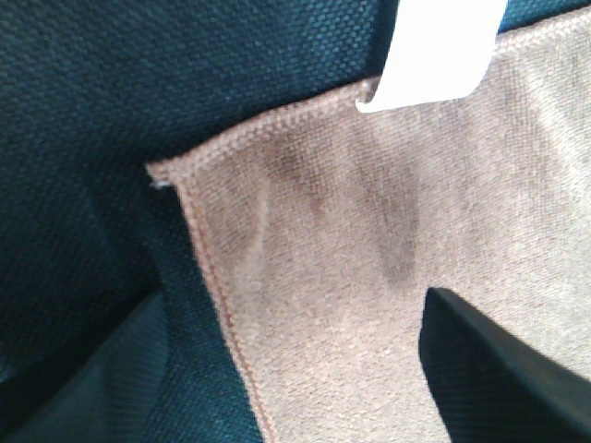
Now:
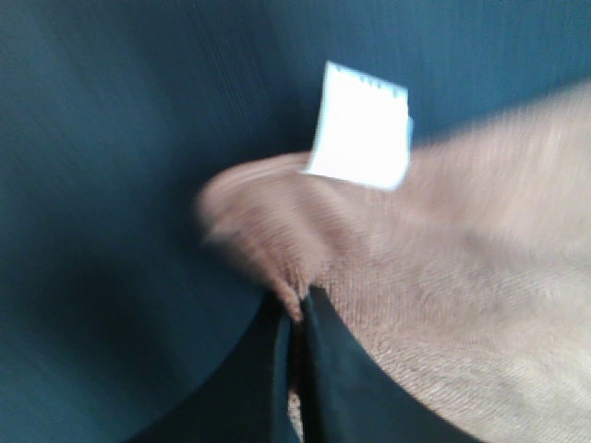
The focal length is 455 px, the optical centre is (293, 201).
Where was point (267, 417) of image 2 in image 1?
on the gripper
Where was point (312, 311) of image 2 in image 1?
on the gripper
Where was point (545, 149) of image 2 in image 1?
out of view
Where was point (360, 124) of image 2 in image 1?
out of view
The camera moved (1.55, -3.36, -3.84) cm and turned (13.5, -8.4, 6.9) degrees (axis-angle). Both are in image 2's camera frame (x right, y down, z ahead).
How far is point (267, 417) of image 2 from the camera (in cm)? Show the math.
In image 1: it moves with the camera, so can't triangulate
Estimated depth ~ 6.4 cm
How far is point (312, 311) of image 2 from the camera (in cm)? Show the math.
In image 1: it moves with the camera, so can't triangulate
Estimated depth ~ 10.1 cm
